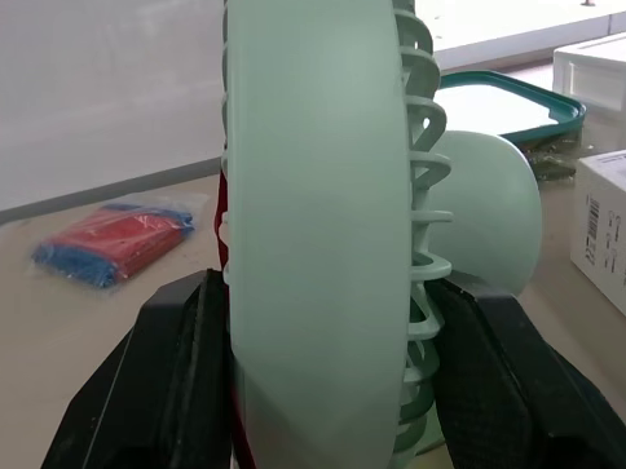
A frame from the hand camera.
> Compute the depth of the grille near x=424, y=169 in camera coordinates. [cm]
7.9 cm.
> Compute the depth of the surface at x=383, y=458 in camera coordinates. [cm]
7.6 cm.
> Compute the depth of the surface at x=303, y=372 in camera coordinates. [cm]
6.8 cm.
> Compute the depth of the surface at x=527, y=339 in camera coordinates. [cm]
6.8 cm.
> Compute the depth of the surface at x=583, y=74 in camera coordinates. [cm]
51.8 cm.
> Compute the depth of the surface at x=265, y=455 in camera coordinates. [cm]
7.3 cm.
